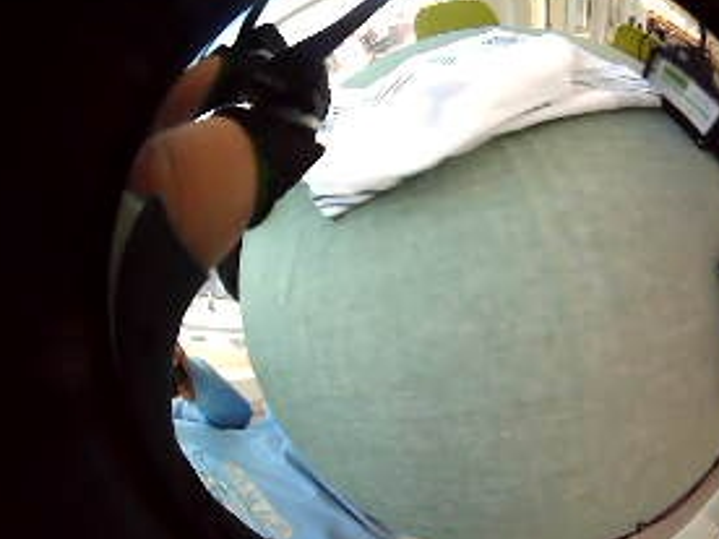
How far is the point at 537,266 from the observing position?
0.092 m

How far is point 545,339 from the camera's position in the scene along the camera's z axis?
0.081 meters

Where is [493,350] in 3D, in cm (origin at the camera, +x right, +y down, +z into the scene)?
(7.2, 4.7, 9.8)

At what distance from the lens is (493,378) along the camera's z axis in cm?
9.4

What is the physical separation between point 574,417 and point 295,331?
0.227 meters

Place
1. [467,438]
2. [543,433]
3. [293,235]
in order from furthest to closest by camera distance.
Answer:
[293,235], [467,438], [543,433]

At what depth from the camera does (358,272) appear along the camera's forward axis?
164 mm

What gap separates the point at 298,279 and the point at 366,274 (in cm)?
8.2

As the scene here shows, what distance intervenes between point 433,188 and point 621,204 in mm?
143

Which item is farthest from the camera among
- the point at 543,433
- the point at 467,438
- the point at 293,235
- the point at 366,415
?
the point at 293,235

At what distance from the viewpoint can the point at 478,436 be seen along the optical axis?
9.0 cm

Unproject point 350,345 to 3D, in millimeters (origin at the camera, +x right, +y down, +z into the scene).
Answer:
(-9, 55, 155)

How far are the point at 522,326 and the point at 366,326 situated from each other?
10.3cm

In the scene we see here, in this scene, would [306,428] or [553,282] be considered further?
[306,428]

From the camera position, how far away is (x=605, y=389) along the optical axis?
0.157 feet

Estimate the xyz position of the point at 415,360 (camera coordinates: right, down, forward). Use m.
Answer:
(0.032, 0.057, 0.124)

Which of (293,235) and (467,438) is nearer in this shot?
(467,438)

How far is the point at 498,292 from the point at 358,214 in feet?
0.413

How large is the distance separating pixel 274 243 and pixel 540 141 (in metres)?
0.292

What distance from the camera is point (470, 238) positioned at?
0.394ft

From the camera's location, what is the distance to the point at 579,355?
0.065 m

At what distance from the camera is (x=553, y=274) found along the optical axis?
0.085m

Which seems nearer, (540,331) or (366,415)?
(540,331)
